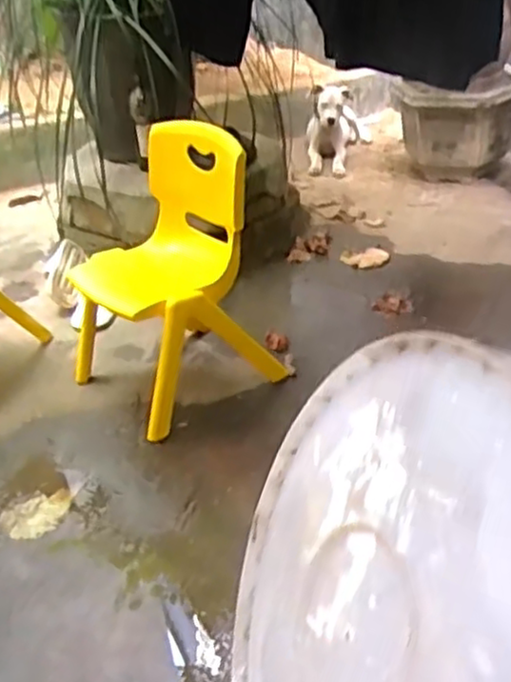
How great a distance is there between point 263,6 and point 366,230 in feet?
2.11

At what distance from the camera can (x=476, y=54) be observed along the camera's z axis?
1129mm

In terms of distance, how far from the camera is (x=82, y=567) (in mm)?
1162

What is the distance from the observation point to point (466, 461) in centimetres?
24.9

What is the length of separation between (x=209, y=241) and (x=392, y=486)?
1204 mm

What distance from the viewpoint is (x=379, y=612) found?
10.64 inches

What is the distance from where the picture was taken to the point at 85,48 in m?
1.69

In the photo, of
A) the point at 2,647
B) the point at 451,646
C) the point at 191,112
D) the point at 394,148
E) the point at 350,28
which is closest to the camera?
the point at 451,646

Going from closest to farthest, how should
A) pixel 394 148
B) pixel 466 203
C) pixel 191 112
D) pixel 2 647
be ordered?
pixel 2 647 → pixel 191 112 → pixel 466 203 → pixel 394 148

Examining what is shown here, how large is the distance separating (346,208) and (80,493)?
1342 millimetres

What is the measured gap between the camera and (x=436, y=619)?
9.35 inches

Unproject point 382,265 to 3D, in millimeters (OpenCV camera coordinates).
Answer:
(343, -201, 1914)

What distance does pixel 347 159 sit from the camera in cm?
254.1

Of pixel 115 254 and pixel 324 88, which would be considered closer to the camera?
pixel 115 254

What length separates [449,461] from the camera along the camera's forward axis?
25.7cm

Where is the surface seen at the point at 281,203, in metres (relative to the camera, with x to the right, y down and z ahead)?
(0.074, -0.374, 1.996)

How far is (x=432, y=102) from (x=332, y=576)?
7.117 ft

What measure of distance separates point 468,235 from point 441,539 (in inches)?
73.96

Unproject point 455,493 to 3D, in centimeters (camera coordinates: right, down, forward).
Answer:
(7.3, 5.6, 24.9)

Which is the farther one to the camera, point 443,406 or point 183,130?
point 183,130

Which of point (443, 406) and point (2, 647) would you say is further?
point (2, 647)

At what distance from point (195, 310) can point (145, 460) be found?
0.30 metres

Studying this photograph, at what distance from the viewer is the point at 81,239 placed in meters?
1.93
